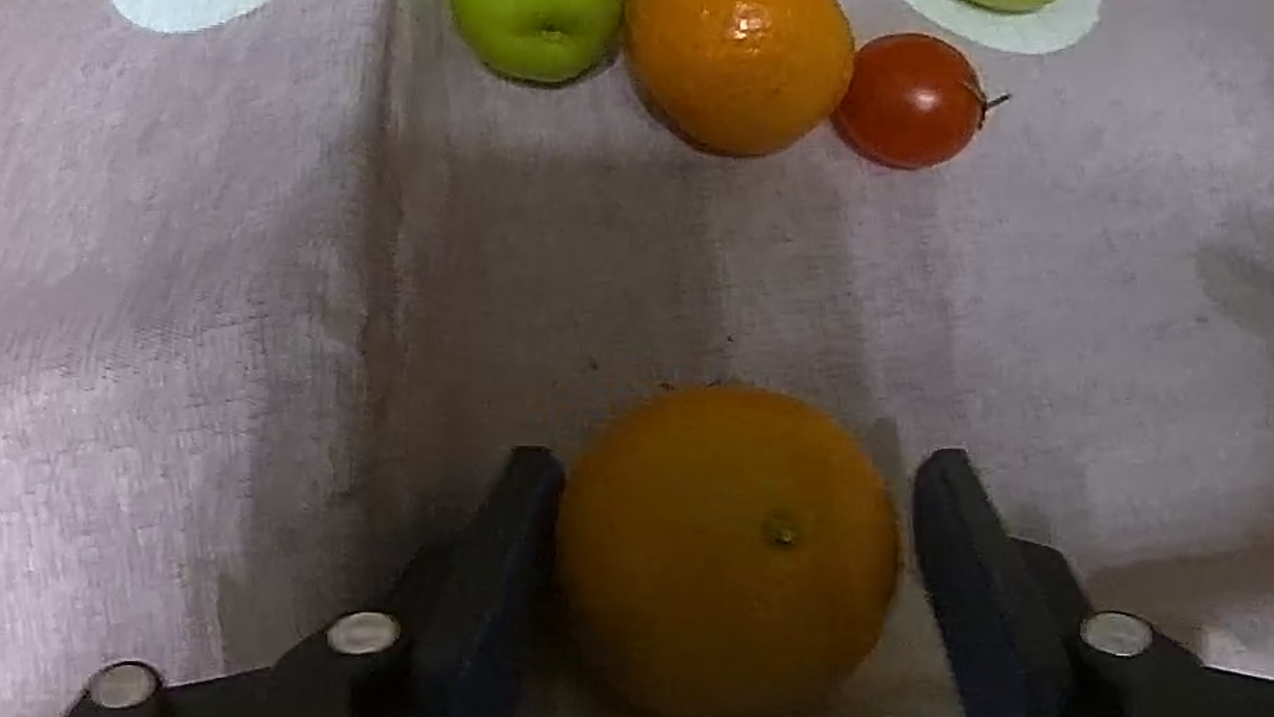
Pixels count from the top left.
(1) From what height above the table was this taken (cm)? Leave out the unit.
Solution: 13.5
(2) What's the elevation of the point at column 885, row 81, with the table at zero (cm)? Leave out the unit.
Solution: 1.6
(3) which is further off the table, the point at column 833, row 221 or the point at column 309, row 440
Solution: point at column 309, row 440
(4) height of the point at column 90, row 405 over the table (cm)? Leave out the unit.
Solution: 2.0
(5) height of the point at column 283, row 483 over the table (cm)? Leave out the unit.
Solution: 2.7
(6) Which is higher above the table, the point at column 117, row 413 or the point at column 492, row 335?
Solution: point at column 117, row 413
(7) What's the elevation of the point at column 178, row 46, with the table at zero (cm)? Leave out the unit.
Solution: 1.5
